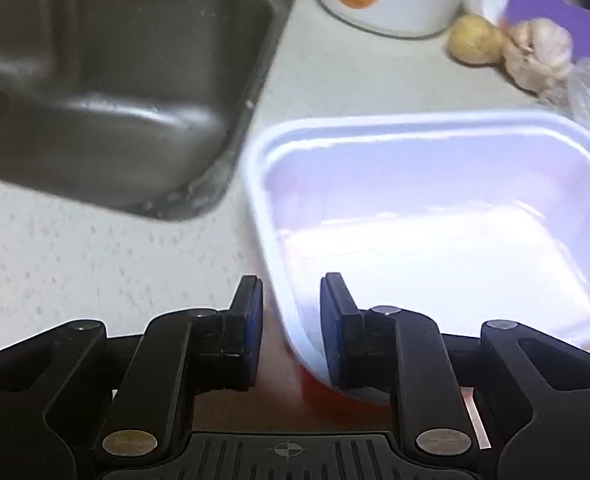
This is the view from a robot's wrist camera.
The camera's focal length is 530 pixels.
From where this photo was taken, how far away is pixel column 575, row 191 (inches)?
about 9 in

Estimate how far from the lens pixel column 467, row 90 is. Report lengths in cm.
about 34 cm

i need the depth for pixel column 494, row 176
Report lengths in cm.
about 25 cm

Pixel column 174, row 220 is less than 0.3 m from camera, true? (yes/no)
yes

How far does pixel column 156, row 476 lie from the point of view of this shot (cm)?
about 6 cm

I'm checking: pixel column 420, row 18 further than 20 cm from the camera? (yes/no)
yes

